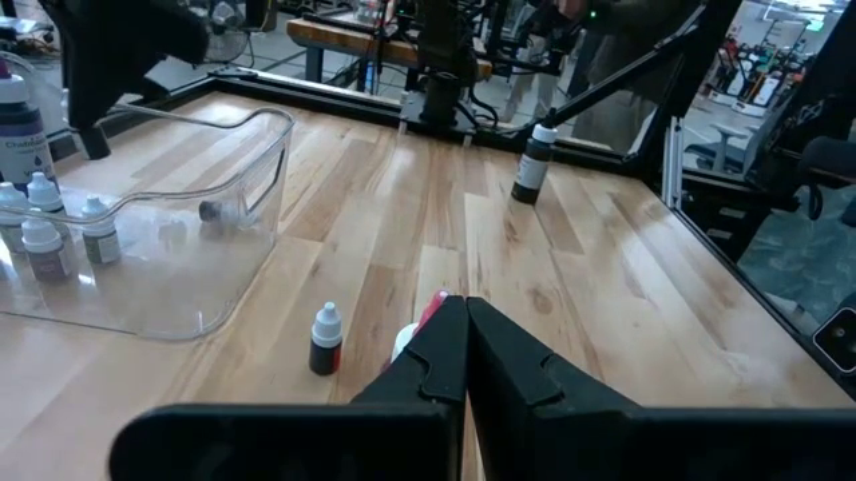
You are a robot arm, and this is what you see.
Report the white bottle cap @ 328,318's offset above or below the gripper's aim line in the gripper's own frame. It's 3 inches down.
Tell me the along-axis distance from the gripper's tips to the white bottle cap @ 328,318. It's 5 inches.
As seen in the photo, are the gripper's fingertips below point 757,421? Nope.
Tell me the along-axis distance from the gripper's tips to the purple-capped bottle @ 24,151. It's 9 inches.
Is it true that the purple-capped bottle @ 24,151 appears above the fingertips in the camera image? Yep.
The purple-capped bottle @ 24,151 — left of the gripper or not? Yep.
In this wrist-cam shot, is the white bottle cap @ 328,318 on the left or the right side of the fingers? Should be left.
